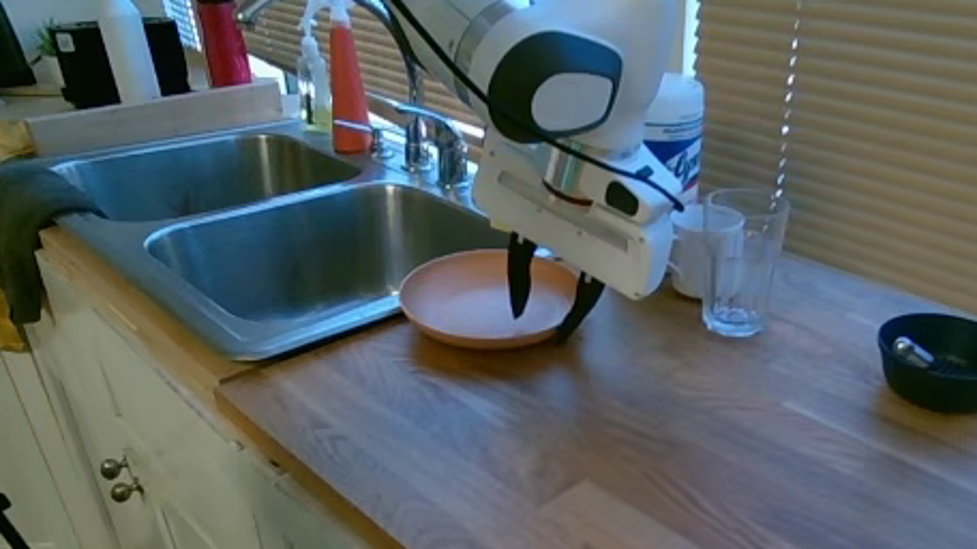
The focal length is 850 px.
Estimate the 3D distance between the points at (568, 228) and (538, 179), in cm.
5.0
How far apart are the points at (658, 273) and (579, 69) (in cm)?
20.4
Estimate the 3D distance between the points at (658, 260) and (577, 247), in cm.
7.9
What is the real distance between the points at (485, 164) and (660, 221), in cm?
17.6
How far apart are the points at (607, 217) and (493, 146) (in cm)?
13.1
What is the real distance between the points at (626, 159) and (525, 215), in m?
0.12
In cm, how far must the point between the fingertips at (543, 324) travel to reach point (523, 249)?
8.3
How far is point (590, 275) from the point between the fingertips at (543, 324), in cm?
9.7
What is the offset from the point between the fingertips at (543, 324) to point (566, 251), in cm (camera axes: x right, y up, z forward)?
2.6, 5.9, -8.3
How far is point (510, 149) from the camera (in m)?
0.75
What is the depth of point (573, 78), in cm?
58.8
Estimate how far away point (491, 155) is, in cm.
76.0
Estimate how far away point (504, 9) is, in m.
0.58
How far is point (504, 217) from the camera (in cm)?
78.6
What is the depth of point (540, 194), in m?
0.75
